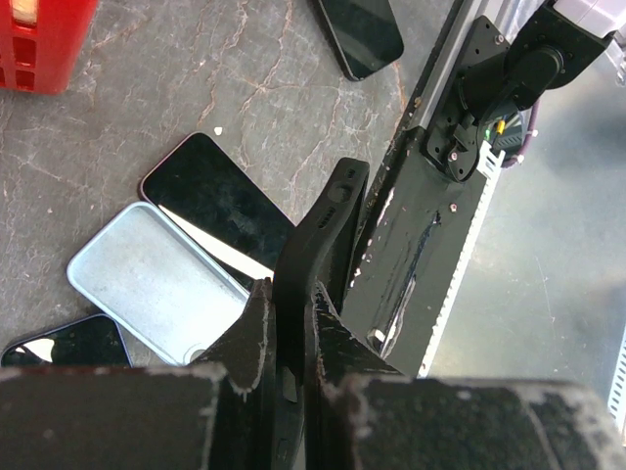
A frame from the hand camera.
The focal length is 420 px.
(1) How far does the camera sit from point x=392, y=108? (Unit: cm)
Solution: 43.4 centimetres
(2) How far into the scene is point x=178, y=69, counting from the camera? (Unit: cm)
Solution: 32.5 centimetres
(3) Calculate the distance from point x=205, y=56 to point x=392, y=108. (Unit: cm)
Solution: 19.4 centimetres
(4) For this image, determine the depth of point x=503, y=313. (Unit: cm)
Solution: 49.7 centimetres
